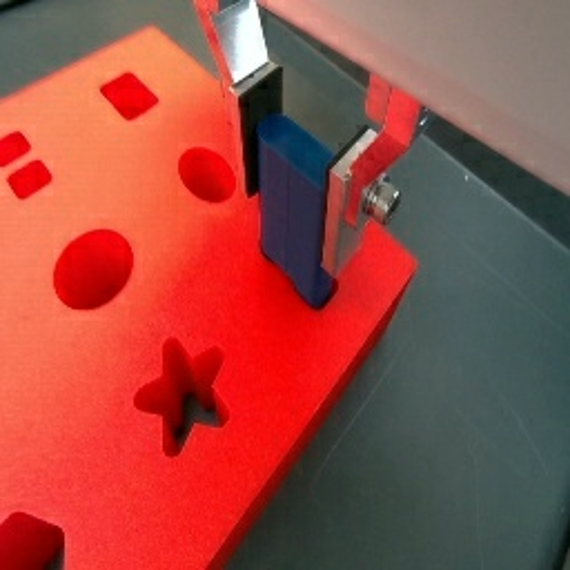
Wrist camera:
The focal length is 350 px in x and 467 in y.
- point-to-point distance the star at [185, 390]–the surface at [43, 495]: 2.7 inches.
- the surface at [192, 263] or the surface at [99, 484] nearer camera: The surface at [99, 484].
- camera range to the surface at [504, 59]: 2.3 inches.
